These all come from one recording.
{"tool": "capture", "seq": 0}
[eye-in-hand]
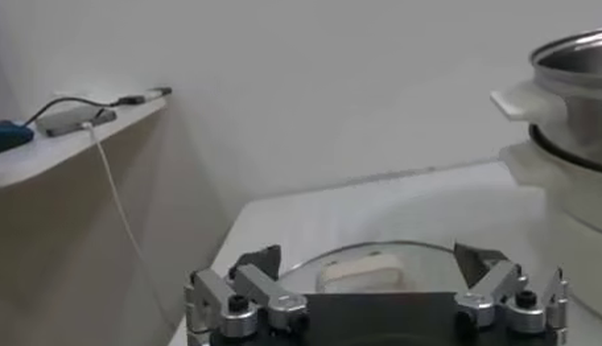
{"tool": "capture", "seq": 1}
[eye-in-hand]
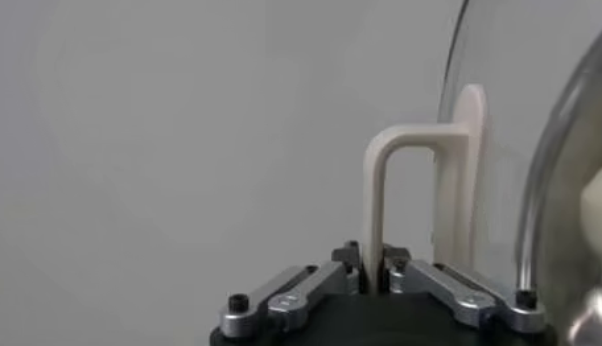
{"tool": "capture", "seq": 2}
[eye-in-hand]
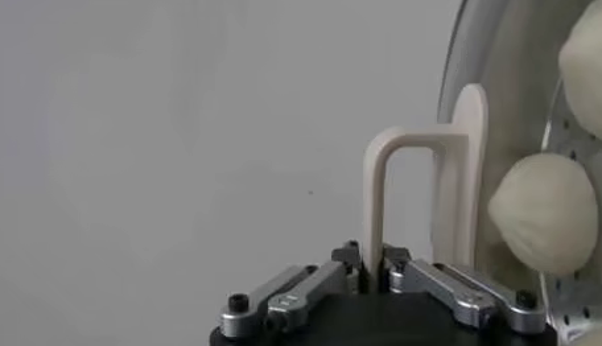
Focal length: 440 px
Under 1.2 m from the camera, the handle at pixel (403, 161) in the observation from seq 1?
yes
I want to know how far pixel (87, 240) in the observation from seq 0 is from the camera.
0.888 m
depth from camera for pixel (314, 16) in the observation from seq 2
0.478 m
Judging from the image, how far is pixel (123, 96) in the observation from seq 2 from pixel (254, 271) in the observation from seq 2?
0.260 m
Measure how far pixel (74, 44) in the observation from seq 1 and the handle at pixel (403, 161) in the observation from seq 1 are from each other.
0.425 m
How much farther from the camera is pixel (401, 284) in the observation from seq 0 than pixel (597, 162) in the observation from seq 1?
0.098 m
